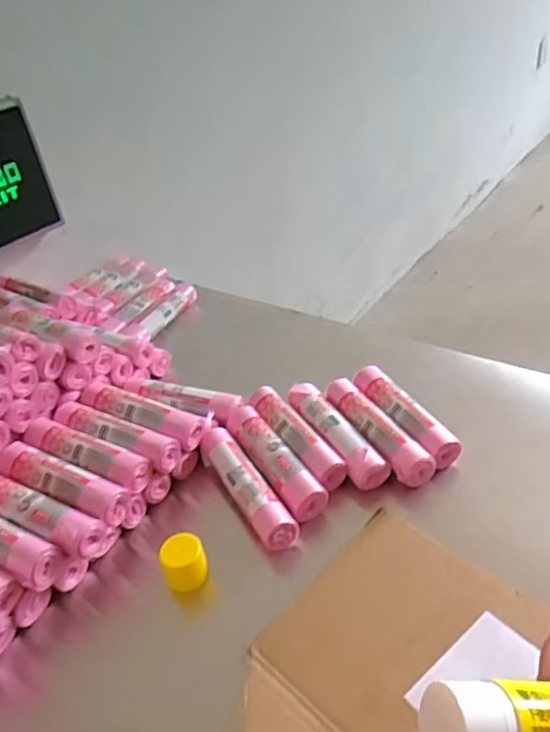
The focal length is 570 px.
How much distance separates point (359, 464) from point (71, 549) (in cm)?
22.1

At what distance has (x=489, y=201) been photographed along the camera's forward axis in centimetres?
231.6

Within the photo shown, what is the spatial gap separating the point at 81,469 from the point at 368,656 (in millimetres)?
248

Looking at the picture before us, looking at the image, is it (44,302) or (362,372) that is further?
(44,302)

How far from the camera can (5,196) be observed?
0.65 metres

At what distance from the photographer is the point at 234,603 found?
1.544 ft

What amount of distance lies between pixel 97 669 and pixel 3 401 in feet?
0.72

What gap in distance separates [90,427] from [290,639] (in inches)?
9.32

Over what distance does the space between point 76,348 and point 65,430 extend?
79mm

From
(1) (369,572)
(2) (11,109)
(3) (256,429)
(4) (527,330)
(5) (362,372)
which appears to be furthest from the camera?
(4) (527,330)

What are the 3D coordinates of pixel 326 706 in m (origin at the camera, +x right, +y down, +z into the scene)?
(0.029, 0.195, 0.323)

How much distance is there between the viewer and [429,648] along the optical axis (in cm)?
34.4

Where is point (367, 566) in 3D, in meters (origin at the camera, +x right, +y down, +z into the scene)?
(0.065, 0.140, 0.396)

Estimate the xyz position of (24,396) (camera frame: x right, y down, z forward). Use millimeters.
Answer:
(-214, 26, 482)

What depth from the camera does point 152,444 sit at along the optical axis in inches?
17.90

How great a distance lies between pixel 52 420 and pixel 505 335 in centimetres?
125.0

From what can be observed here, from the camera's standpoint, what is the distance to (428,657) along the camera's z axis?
34.0 centimetres

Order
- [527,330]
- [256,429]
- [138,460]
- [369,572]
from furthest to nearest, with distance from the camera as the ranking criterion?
[527,330] > [256,429] > [138,460] > [369,572]

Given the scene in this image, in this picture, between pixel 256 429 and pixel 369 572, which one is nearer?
pixel 369 572

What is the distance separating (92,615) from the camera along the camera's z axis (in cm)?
42.8

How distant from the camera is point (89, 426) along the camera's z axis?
478 millimetres

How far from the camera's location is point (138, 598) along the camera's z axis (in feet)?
1.47

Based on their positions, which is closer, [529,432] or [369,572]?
[369,572]
